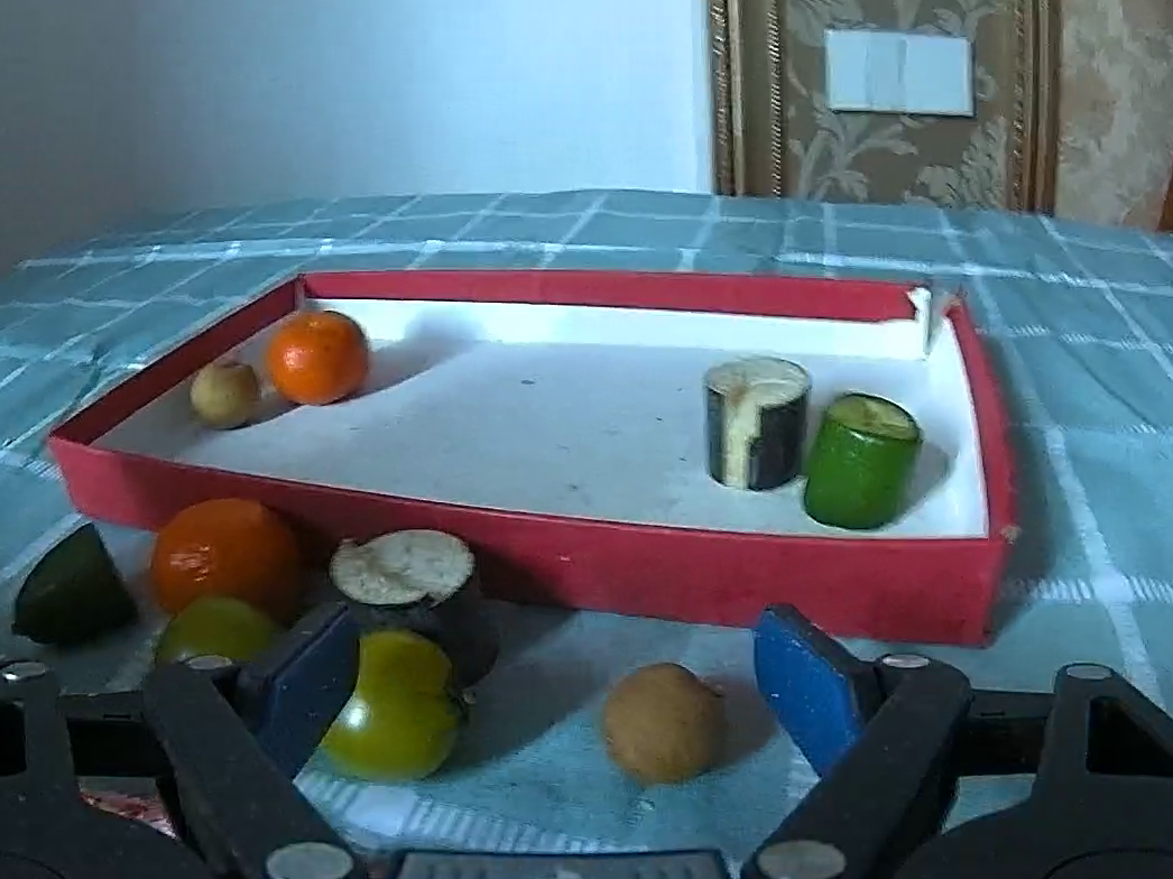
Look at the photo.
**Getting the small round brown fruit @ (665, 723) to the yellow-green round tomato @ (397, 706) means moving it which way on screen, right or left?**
left

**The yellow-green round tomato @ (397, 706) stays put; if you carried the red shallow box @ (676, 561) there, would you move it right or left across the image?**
left

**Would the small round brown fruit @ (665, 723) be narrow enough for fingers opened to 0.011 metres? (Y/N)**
N

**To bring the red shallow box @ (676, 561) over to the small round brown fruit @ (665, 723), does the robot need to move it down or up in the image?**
down

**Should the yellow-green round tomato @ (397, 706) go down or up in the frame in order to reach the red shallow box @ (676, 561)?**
up

